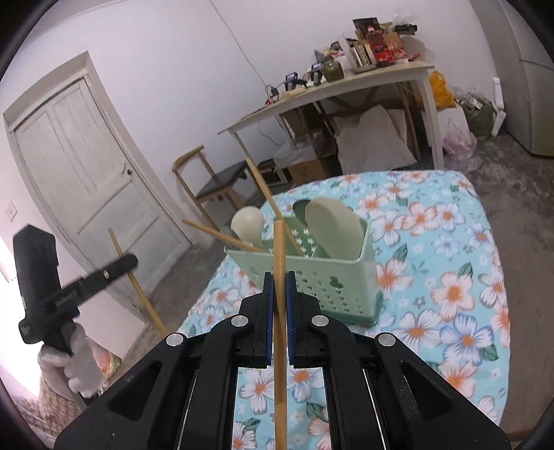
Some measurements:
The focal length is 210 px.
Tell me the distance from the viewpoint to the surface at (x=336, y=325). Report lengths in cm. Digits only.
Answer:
7.5
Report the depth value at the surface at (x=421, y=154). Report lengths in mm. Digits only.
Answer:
1207
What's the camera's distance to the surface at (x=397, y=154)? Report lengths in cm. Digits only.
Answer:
116.0
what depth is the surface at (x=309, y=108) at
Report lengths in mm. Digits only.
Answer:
1536
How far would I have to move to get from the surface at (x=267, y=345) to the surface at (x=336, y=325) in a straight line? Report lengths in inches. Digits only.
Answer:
1.1
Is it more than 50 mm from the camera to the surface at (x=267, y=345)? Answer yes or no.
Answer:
Yes.
